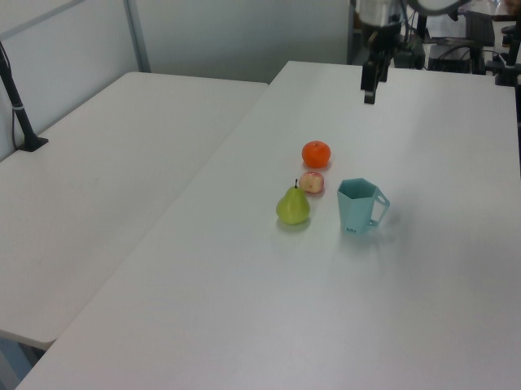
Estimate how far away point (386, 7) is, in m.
0.90
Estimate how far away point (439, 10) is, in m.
0.80
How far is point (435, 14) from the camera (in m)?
0.81
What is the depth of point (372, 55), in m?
0.97
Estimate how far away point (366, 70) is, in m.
0.97
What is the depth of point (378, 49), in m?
0.96
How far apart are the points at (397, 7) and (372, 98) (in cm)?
18.9
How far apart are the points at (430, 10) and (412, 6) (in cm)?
3.2
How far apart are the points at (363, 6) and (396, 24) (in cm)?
7.8
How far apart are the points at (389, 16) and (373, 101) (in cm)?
17.9
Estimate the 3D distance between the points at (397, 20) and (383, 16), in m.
0.03
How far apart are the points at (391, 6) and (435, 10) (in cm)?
11.4
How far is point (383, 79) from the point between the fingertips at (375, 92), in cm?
4.4
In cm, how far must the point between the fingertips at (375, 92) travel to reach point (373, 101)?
5.1
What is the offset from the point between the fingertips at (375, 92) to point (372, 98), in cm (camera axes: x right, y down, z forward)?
-1.7, 2.3, -4.4
